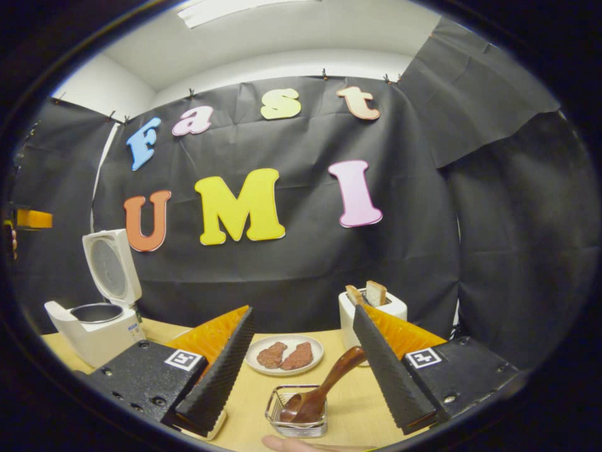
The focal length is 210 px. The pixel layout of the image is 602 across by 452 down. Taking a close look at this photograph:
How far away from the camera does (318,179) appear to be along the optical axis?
789 millimetres

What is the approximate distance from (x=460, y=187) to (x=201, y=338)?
3.186 ft

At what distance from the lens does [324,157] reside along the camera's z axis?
0.799 metres

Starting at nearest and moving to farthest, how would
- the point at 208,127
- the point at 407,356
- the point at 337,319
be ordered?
the point at 407,356, the point at 337,319, the point at 208,127

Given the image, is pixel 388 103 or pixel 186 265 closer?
pixel 186 265

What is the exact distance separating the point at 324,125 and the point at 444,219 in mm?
733

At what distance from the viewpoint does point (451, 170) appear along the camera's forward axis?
27.05 inches

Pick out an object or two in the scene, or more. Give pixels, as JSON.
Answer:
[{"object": "wooden spoon", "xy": [322, 389]}, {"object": "wire chopstick holder", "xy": [301, 432]}]

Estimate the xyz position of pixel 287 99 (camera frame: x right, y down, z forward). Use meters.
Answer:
(-0.069, -0.751, 0.850)

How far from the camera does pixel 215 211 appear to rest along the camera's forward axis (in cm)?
76.0

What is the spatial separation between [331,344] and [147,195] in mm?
1021

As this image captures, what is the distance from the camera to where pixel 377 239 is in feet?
2.461

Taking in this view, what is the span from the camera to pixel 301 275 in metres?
0.729

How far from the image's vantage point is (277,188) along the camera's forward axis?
779 mm

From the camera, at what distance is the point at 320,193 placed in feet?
2.551

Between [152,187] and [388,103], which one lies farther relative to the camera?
[388,103]

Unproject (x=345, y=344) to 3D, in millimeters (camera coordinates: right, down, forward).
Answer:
(117, 353, 433)

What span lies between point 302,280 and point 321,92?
1079mm
